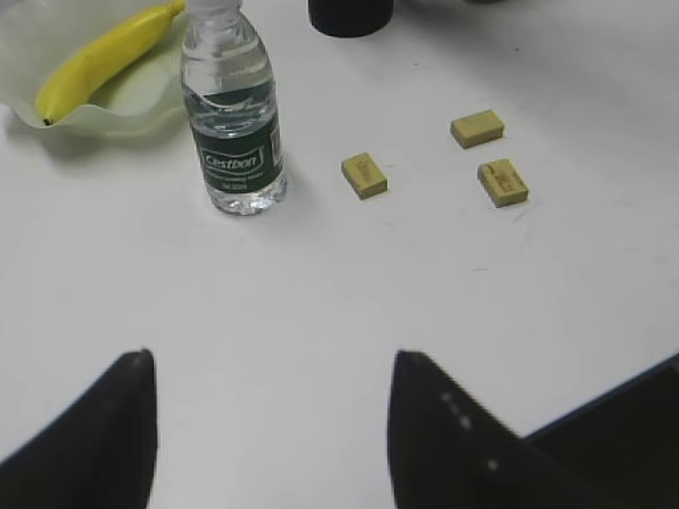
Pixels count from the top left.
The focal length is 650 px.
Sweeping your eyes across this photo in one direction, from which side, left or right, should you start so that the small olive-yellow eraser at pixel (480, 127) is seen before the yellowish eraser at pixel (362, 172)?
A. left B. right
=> B
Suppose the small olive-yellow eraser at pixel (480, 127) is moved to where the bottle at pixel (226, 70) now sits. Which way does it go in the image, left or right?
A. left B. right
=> A
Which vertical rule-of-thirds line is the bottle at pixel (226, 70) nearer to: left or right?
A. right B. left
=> B
